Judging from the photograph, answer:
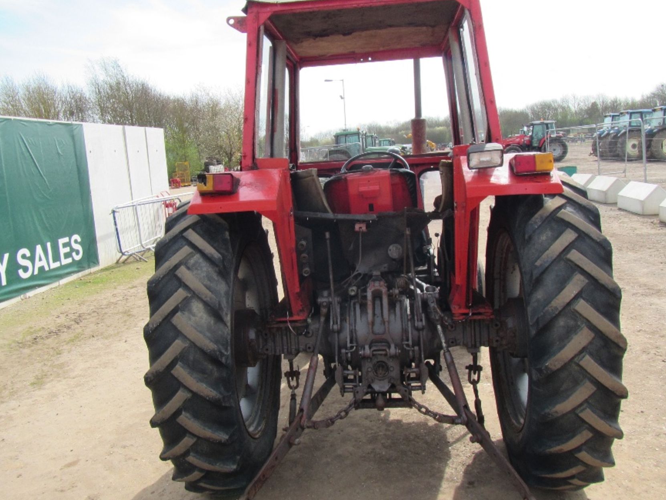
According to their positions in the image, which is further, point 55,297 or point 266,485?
point 55,297

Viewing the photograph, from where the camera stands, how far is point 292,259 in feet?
9.73

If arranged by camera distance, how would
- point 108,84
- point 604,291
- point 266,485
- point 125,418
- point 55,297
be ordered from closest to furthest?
point 604,291 → point 266,485 → point 125,418 → point 55,297 → point 108,84

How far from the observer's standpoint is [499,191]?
2.47 metres

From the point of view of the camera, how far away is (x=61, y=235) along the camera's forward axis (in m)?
9.50

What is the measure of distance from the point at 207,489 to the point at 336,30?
2909 millimetres

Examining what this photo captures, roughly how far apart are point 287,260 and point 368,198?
0.70m

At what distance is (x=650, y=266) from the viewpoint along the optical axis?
730 centimetres

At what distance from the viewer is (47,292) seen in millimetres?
8748

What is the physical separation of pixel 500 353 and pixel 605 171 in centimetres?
2081

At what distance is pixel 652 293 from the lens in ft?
20.1

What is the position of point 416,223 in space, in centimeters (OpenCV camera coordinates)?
(49, -16, 328)

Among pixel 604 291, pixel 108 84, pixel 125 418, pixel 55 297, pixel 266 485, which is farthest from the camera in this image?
pixel 108 84

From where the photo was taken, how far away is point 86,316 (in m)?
7.30

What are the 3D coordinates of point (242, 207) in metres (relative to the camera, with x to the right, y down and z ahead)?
(-0.42, -0.20, 2.59)

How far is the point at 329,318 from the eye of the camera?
316cm

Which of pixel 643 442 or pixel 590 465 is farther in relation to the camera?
pixel 643 442

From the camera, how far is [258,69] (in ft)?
10.7

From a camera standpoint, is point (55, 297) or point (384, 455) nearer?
point (384, 455)

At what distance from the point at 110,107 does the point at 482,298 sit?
38.8 metres

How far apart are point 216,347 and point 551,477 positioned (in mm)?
1619

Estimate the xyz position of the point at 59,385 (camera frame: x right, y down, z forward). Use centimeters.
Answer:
(-244, 121, 501)

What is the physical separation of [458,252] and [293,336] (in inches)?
40.0
